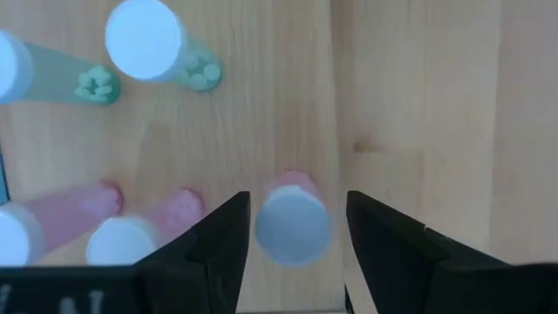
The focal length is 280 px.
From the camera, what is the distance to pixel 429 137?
19.1cm

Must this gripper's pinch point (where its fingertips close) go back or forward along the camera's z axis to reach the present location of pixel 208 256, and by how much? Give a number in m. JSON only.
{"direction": "back", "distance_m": 0.049}

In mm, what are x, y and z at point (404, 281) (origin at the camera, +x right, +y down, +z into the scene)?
(33, 32, 72)

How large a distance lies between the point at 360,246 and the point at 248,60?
10.8 centimetres

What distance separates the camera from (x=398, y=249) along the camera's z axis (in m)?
0.075

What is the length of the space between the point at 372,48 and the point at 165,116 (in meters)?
0.139

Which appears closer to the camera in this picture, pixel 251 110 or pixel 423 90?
pixel 251 110

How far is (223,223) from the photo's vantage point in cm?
7.6

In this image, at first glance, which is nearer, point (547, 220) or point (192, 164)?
point (192, 164)

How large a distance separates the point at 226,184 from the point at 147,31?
0.294ft

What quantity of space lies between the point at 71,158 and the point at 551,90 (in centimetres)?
30.5

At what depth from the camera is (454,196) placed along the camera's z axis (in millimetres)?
195

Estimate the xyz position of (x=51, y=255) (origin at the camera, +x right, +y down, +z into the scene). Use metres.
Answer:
(-0.143, 0.063, 0.176)

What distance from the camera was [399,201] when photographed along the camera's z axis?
0.198 meters

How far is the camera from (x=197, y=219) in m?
0.156

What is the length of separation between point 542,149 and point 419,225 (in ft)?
0.590

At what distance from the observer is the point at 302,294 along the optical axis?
0.533 feet

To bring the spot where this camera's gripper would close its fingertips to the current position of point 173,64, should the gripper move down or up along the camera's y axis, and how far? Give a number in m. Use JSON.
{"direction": "up", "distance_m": 0.049}

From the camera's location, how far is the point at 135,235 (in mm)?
100

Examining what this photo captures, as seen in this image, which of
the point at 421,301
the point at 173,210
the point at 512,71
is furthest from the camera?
the point at 512,71

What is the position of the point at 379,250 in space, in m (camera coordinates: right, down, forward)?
(0.031, 0.029, 0.085)

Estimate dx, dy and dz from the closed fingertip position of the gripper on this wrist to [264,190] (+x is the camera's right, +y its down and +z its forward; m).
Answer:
(-0.018, 0.001, 0.049)

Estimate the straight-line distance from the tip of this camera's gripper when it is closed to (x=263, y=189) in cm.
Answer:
5.2

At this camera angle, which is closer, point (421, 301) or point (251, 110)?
point (421, 301)

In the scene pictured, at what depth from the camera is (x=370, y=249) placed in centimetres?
9.3

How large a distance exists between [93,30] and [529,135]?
0.279 m

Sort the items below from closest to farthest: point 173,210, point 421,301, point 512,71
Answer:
point 421,301 < point 173,210 < point 512,71
